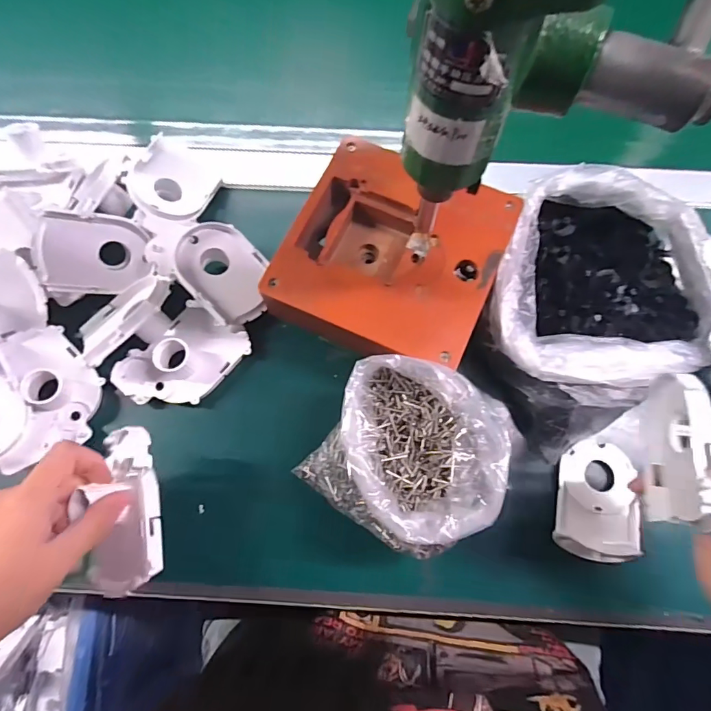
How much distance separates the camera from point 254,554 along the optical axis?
1.125 ft

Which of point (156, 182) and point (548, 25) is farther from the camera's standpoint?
point (156, 182)

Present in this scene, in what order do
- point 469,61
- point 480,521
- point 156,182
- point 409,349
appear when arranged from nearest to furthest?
1. point 469,61
2. point 480,521
3. point 409,349
4. point 156,182

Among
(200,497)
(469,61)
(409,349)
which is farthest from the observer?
(200,497)

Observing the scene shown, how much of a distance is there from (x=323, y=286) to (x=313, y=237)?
5.4 centimetres

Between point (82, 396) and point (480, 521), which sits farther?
point (82, 396)

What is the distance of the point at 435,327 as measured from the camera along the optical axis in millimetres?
312

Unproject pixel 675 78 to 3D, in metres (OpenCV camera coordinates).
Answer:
(0.123, -0.106, 0.173)

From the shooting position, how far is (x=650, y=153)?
2.876 feet

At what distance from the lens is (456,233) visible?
33.1 centimetres

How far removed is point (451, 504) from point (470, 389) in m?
0.073

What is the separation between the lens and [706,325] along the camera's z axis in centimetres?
35.8

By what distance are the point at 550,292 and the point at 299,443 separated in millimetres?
246

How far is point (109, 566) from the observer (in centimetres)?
31.2

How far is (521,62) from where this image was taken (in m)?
0.174

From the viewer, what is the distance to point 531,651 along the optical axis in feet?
1.052

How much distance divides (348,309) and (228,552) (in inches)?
8.03

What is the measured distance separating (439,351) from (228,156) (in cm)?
28.3

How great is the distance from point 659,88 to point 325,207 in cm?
22.7

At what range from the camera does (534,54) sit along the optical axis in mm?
174

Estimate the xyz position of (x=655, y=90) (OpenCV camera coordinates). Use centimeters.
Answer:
(11.9, -10.5, 17.8)

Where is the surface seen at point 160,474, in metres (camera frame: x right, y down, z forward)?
(-0.147, 0.090, 0.341)

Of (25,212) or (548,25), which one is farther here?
(25,212)
